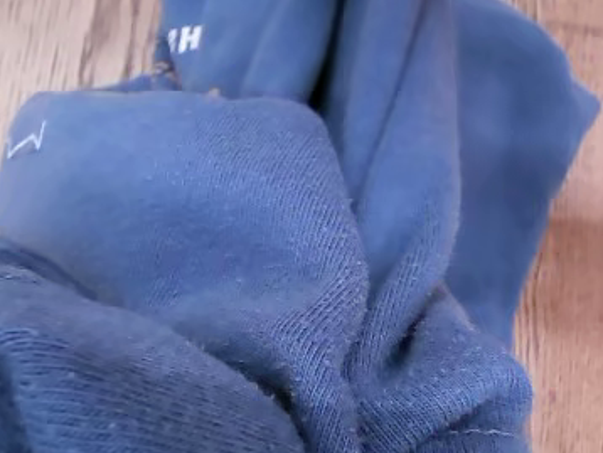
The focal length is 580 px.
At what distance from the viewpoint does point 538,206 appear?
242 mm

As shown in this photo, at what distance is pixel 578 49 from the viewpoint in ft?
0.922

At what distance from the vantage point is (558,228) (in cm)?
27.5

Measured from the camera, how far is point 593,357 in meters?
0.271

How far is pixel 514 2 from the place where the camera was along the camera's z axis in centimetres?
27.9

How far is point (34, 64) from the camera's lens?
26.2cm

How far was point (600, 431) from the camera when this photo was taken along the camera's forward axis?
0.878ft
